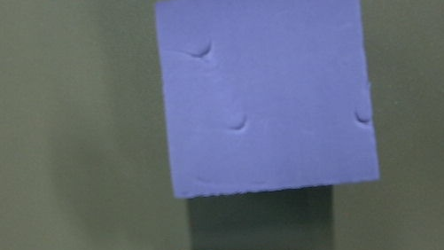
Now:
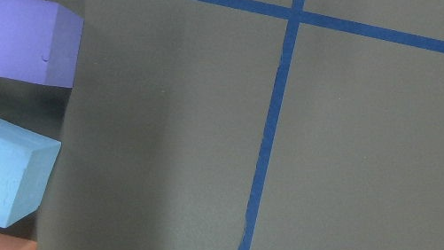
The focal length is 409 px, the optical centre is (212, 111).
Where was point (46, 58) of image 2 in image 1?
[365, 114]
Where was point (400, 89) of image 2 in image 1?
out of view
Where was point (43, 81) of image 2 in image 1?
[376, 171]
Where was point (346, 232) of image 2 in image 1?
out of view
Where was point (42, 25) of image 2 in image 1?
[333, 40]
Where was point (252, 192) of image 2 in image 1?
out of view
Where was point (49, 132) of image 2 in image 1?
out of view
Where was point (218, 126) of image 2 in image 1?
out of view
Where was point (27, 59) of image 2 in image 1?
[321, 132]
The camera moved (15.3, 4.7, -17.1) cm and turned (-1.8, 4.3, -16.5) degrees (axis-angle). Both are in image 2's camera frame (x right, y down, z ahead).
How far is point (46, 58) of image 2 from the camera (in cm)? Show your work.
In image 1: (365, 114)
Lens distortion: small
Corrected for the turn = (365, 114) rotated by (1.8, -4.3, 16.5) degrees = (326, 139)
Disparity in x = 326 − 46 = 280 px
Pixels from centre = 326 − 212 = 114 px
Depth = (focal length × move right − pixels from centre × move ahead) / disparity = (409 × 15.3 − 114 × (-17.1)) / 280 = (6257.7 − (-1949.4)) / 280 = 8207.1 / 280 = 29.3 cm
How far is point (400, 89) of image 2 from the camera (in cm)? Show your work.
In image 1: out of view, so can't triangulate
Estimated depth ≈ 35.6 cm
